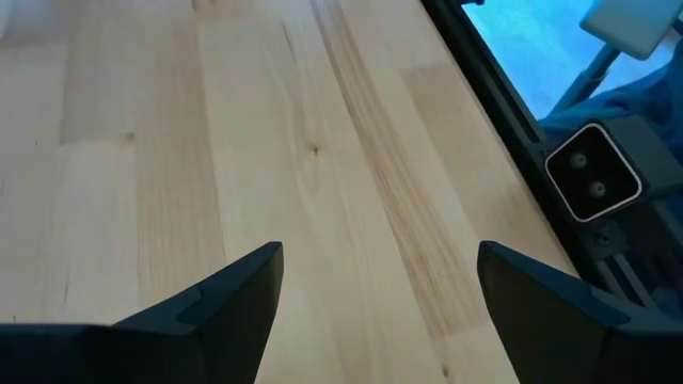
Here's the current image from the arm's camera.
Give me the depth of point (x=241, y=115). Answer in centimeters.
23.3 cm

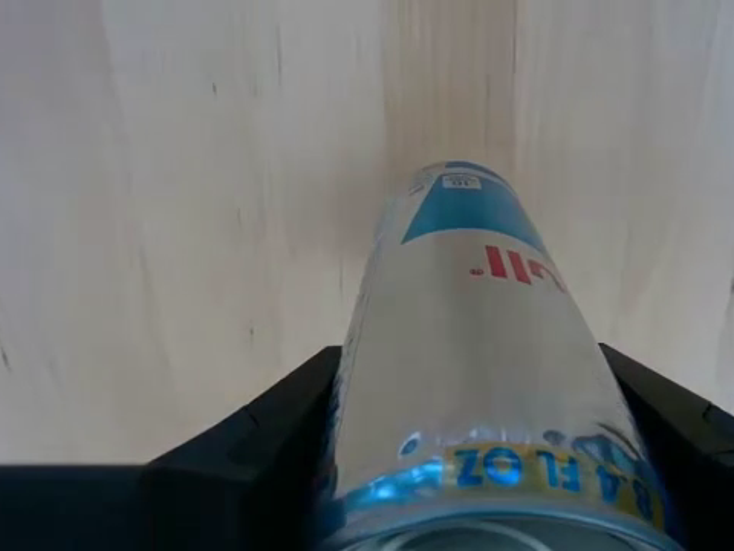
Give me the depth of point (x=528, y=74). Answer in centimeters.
17.1 cm

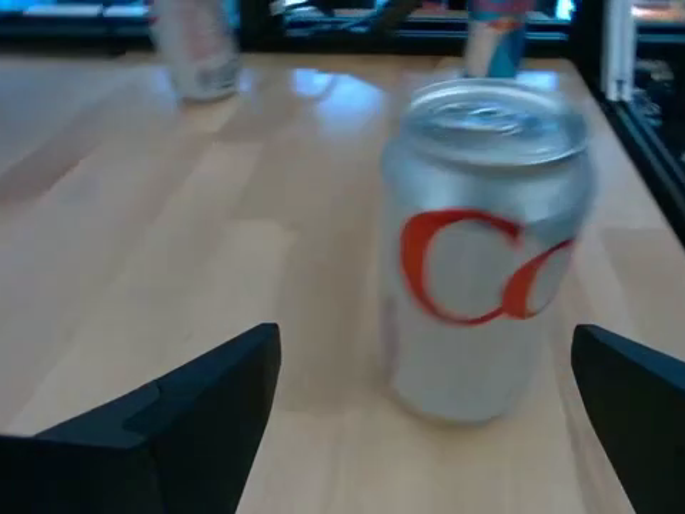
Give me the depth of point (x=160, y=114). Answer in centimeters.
42.4 cm

